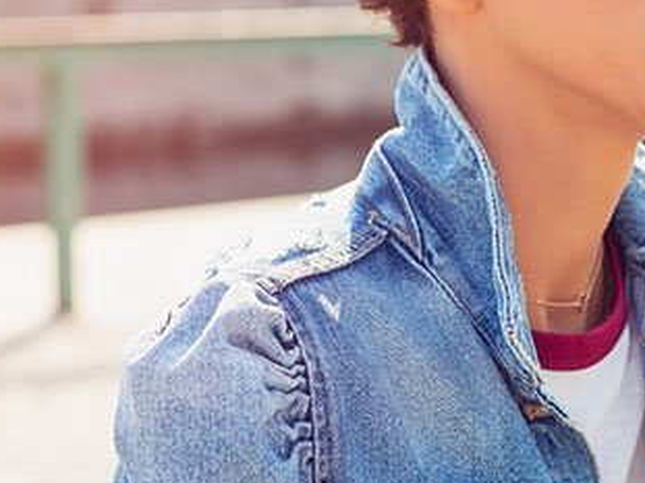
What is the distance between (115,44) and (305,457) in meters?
6.89

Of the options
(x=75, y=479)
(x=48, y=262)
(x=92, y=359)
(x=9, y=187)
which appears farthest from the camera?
(x=9, y=187)

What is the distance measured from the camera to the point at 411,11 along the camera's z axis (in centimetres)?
189

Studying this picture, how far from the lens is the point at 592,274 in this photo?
6.14ft

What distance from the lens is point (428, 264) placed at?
1.69m

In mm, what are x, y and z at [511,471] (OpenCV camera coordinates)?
(118, 144, 1643)

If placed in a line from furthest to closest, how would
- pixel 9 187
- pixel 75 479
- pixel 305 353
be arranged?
pixel 9 187
pixel 75 479
pixel 305 353

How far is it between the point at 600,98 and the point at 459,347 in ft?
0.71

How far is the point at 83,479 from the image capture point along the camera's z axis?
17.8 ft

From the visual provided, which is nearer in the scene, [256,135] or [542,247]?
[542,247]

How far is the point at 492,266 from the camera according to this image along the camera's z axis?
169 centimetres

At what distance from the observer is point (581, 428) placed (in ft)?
5.65

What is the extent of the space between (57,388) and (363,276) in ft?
16.3

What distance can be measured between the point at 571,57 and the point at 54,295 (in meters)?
6.21

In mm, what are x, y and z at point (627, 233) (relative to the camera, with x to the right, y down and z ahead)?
(219, -6, 1882)

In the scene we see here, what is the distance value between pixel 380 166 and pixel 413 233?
75mm

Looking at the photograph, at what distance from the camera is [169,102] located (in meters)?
28.5

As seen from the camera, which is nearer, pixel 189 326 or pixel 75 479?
pixel 189 326

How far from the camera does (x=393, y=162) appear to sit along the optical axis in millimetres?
1762

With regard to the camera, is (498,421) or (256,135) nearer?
(498,421)

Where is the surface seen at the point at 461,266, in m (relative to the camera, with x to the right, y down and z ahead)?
(0.09, 0.02, 1.70)

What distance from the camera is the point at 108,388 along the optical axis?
257 inches

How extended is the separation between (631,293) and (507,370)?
0.74ft
